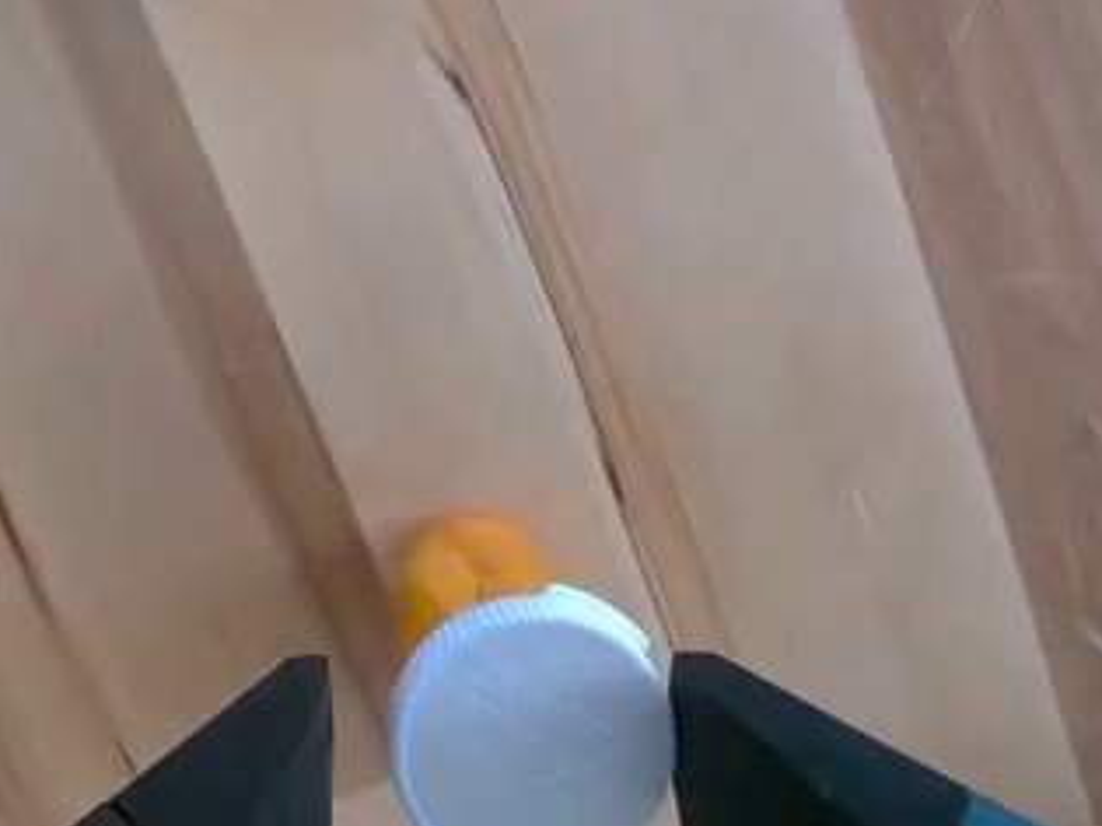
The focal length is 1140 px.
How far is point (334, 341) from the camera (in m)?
0.157
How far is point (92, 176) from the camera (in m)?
0.152
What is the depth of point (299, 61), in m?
0.150
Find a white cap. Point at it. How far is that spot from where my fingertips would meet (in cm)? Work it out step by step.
Where the fingertips would meet: at (522, 696), depth: about 10.9 cm
White cap: at (533, 694), depth: about 10.0 cm
Ahead = object depth - fingertip depth = 10.0 - 10.9 = -0.9 cm
Right of the fingertips: about 0.0 cm
Down from the fingertips: about -0.2 cm
Distance = sqrt(ahead^2 + right^2 + down^2) = sqrt((-0.9)^2 + 0.0^2 + (-0.2)^2) = 0.9 cm
